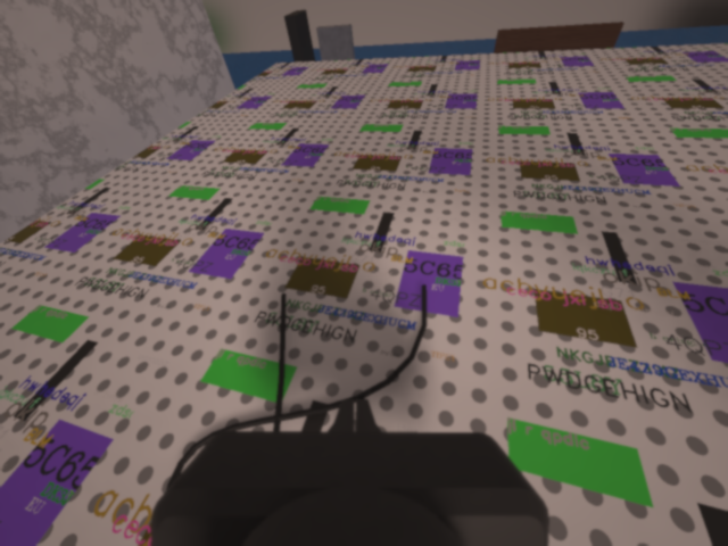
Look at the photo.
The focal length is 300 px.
Query: Say the depth of pixel (84, 116). No need to be exact. Say it as you would aloud.
Result: Forty-seven centimetres
Query: Which lies at the greater depth: pixel (208, 234) or pixel (662, 274)?
Result: Pixel (208, 234)
Query: camera to pixel (170, 104) distance pls
No need to be exact. Say it as you would aloud.
Result: Sixty centimetres
Query: depth from camera for pixel (688, 130)
No need to be exact. Say it as you would aloud.
Result: Thirty-one centimetres
Query: pixel (390, 196) further from lens than pixel (275, 270)
True or false?
Result: True
Query: What is the true 3D distance from pixel (170, 104) to pixel (84, 116)? No need to be exact. Say it as you would aloud.
Result: Seventeen centimetres
